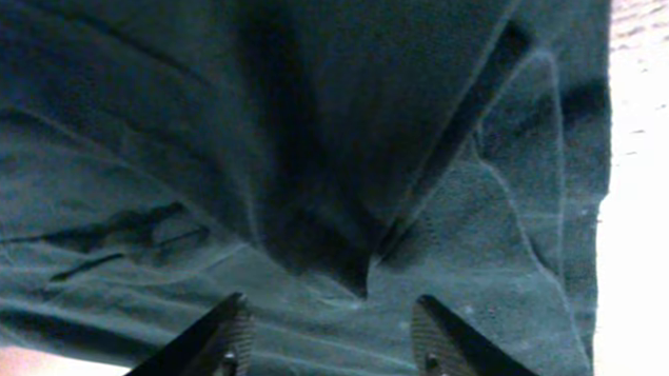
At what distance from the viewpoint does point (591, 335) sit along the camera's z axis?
107 millimetres

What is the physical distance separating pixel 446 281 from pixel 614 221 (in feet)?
0.155

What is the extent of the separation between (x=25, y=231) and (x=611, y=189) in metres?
0.263

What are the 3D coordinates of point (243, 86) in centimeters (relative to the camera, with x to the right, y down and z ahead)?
(-2.6, -2.9, 9.7)

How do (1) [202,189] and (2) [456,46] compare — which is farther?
(1) [202,189]

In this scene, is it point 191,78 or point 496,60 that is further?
point 191,78

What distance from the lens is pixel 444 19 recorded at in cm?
7.0

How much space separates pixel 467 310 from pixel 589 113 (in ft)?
0.231

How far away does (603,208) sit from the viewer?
0.087 m

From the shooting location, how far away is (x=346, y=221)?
0.106 m

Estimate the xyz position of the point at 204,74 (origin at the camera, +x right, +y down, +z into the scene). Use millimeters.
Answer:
(-38, -34, 100)

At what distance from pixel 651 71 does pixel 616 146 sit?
0.017 m

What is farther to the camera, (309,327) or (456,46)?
(309,327)

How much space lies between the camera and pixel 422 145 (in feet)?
0.279

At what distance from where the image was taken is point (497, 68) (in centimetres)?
7.2

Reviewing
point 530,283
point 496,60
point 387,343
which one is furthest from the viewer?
point 387,343

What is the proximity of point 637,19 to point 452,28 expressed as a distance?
35 mm

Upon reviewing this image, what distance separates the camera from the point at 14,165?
0.155 metres

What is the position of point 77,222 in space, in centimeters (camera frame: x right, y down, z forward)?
(-12.8, 1.7, 16.8)

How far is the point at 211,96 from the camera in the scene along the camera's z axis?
10.4 centimetres

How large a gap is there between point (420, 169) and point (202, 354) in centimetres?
6.4

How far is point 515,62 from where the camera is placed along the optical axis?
70 mm

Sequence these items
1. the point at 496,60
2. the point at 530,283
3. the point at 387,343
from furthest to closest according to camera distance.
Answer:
1. the point at 387,343
2. the point at 530,283
3. the point at 496,60
